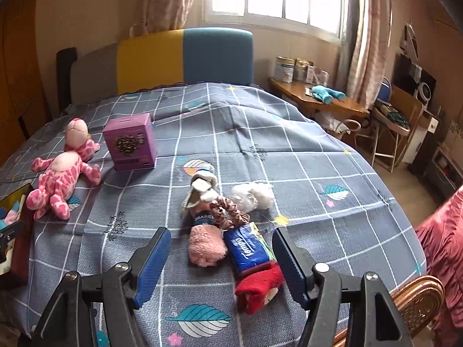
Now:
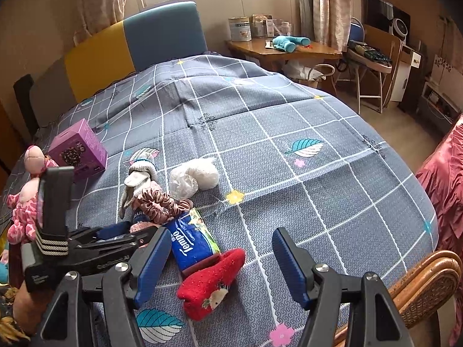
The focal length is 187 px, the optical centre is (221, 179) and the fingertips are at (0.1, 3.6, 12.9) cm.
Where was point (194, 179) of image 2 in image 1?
[256, 198]
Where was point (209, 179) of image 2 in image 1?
[267, 201]
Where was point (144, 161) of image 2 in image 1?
[209, 172]
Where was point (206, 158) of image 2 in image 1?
[260, 184]
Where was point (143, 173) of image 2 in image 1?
[208, 182]
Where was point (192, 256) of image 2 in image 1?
[253, 260]
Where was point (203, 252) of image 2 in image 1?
[262, 258]
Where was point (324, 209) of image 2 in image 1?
[345, 241]
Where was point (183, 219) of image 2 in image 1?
[245, 229]
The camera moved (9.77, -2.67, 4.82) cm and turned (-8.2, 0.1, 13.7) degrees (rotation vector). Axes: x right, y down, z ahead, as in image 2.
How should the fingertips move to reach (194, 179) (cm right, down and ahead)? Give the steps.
Same point in image 1: (256, 198)
Lens distortion: small
Corrected for the turn = (256, 198) rotated by (8.2, -0.1, -13.7) degrees = (256, 163)
Disparity in x = 256 - 194 = 62 px
Pixels from centre = 256 - 221 = 35 px
Depth = (focal length * move right - pixels from centre * move ahead) / disparity = (187 * 9.77 - 35 * 4.82) / 62 = (1826.99 - 168.7) / 62 = 1658.29 / 62 = 26.7 cm
Right of the camera = (x - centre x) * depth / focal length = (194 - 221) * 26.7 / 187 = -3.9 cm
Down from the camera = (y - centre y) * depth / focal length = (179 - 179) * 26.7 / 187 = 0.0 cm
From the fingertips = (right, down, depth) - fingertips = (-3.9, 0.0, 26.7) - (0.1, 3.6, 12.9) = (-4.0, -3.6, 13.8) cm
Between the fingers? no
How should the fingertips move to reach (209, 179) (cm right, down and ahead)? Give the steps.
Same point in image 1: (267, 201)
Lens distortion: small
Corrected for the turn = (267, 201) rotated by (8.2, -0.1, -13.7) degrees = (267, 163)
Disparity in x = 267 - 209 = 58 px
Pixels from centre = 267 - 221 = 46 px
Depth = (focal length * move right - pixels from centre * move ahead) / disparity = (187 * 9.77 - 46 * 4.82) / 58 = (1826.99 - 221.72) / 58 = 1605.27 / 58 = 27.7 cm
Right of the camera = (x - centre x) * depth / focal length = (209 - 221) * 27.7 / 187 = -1.8 cm
Down from the camera = (y - centre y) * depth / focal length = (179 - 179) * 27.7 / 187 = 0.0 cm
From the fingertips = (right, down, depth) - fingertips = (-1.8, 0.0, 27.7) - (0.1, 3.6, 12.9) = (-1.9, -3.6, 14.8) cm
Between the fingers? no
